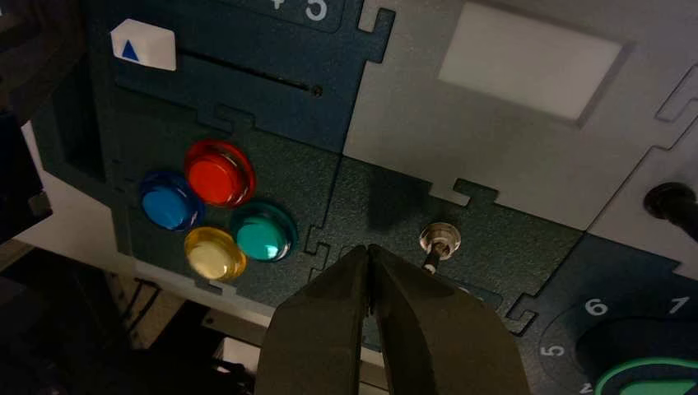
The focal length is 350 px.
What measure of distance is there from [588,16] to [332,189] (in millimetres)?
102

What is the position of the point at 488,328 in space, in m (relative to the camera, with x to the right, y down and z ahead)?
(0.025, 0.023, 0.062)

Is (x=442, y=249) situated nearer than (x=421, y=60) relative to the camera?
No

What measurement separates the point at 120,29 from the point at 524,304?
0.19 meters

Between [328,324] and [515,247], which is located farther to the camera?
[515,247]

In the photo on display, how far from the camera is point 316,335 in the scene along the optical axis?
0.06m

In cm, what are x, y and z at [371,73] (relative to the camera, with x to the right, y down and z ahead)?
(0.9, -4.3, 12.1)

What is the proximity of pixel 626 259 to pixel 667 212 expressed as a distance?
0.089 ft

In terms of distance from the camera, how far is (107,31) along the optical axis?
133 millimetres

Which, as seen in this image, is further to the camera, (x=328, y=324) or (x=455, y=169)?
(x=455, y=169)

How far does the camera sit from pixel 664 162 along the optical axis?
0.377ft

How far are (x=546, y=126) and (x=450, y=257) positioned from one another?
0.06 m

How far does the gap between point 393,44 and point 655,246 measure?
12.2cm

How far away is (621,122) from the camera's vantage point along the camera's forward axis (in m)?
0.11

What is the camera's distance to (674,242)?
127mm

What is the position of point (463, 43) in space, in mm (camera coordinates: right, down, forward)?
(37, -50, 111)

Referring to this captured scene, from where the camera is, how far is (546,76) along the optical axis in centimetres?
11.1

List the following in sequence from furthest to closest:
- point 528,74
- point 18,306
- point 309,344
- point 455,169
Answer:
point 18,306
point 455,169
point 528,74
point 309,344

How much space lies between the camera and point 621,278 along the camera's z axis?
5.46 inches

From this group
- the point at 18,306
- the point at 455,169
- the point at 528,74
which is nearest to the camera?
the point at 528,74

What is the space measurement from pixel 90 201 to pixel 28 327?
4.37 inches

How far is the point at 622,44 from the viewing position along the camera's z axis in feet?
0.34

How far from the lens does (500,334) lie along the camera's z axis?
0.199ft
